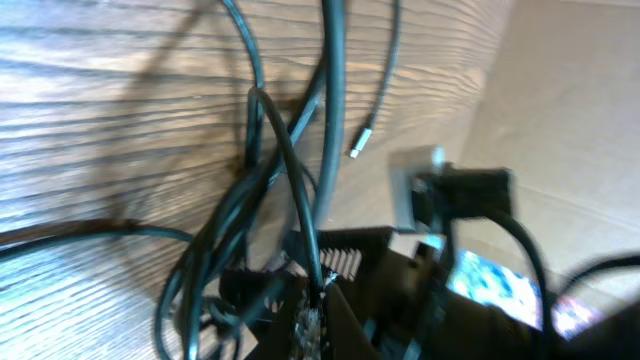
Question: How far away does pixel (494,157) sit from the point where this was shot (cm)? Leave out the unit.
Answer: 76.6

Question: Can you measure pixel (83,257) to pixel (450,110) (cm)? Leave out the unit.
Answer: 54.1

Question: What's the spatial distance between pixel (241,29) and pixel (605,55) (cm)? Leave out the unit.
Answer: 77.7

Question: Which has the larger distance to the camera, pixel (412,280) or pixel (605,55)?
Answer: pixel (605,55)

Question: Give me the range from the camera to pixel (298,149). (Unit: cm) Leave out the unit.
Answer: 21.7

Question: What's the camera depth reading for pixel (450,110) (cm)? Leave out the unit.
Answer: 54.3

Question: Between pixel (298,149) and pixel (412,280), what's the distance (cm)? Leave out the unit.
Answer: 10.7

Question: Is it pixel (83,257) or pixel (241,29) that's closer to the camera?
Answer: pixel (83,257)

